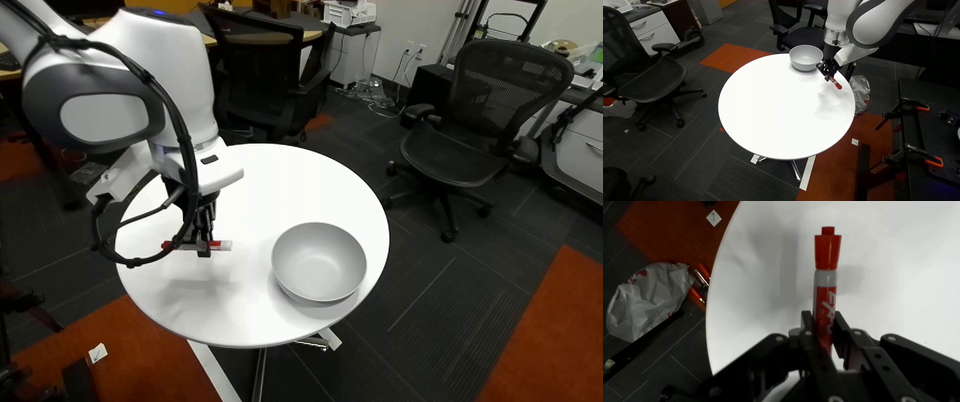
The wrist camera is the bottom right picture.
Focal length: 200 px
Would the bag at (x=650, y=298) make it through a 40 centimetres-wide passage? yes
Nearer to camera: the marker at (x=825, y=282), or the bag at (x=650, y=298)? marker
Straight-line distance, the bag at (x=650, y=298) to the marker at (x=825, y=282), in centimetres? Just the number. 82.4
